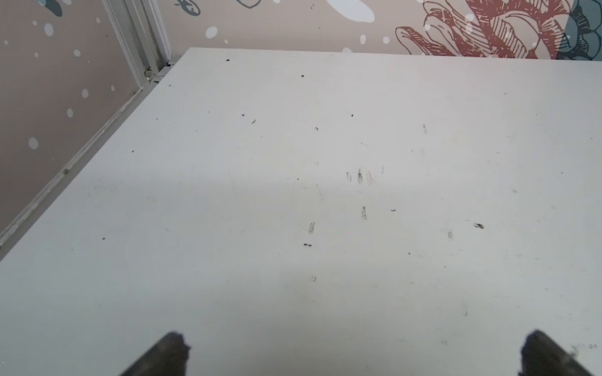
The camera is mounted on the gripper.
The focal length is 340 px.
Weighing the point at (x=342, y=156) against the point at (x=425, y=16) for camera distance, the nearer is the point at (x=342, y=156).
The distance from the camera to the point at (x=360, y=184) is 27 cm.
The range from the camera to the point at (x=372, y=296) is 21 cm.
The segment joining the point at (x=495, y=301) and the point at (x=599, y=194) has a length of 14 cm.
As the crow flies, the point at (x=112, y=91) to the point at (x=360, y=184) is 34 cm.
